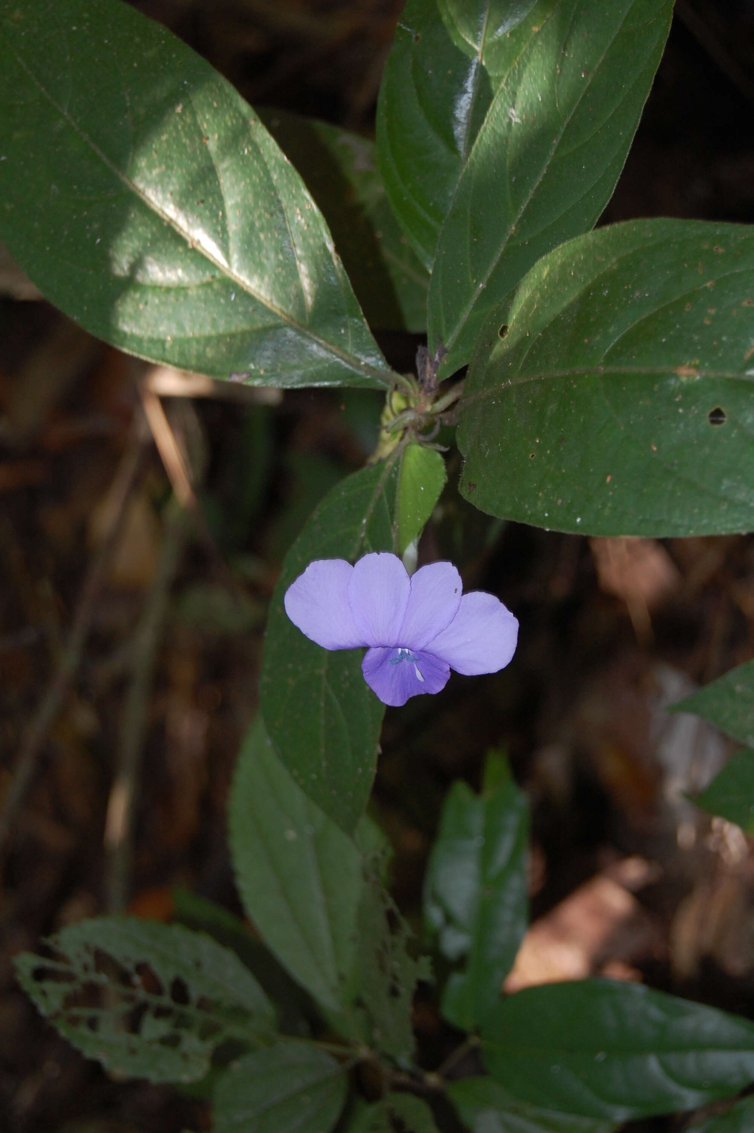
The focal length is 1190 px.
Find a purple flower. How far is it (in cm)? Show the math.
Pixel: (402, 621)
Endpoints: (286, 591), (512, 651)
Apparent size = sqrt((512 - 286)**2 + (651 - 591)**2) = 234 px
Physical size ~ 3.9 cm
Distance = focal length * physical size / apparent size = 1190 * 3.9 / 234 = 19.8 cm
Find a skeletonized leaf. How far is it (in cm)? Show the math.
Pixel: (146, 996)
Endpoints: (17, 969), (273, 1023)
Apparent size = sqrt((273 - 17)**2 + (1023 - 969)**2) = 262 px
Physical size ~ 6.4 cm
Distance = focal length * physical size / apparent size = 1190 * 6.4 / 262 = 29.1 cm
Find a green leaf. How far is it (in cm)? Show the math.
Pixel: (324, 679)
Endpoints: (324, 811), (351, 475)
Apparent size = sqrt((351 - 324)**2 + (811 - 475)**2) = 337 px
Physical size ~ 6.1 cm
Distance = focal length * physical size / apparent size = 1190 * 6.1 / 337 = 21.5 cm
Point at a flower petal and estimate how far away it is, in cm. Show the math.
Pixel: (379, 597)
Endpoints: (379, 553), (379, 645)
Apparent size = 645 - 553 = 92 px
Physical size ~ 1.5 cm
Distance = focal length * physical size / apparent size = 1190 * 1.5 / 92 = 19.4 cm
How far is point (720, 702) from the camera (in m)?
0.233
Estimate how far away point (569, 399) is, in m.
0.182
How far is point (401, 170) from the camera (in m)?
0.229
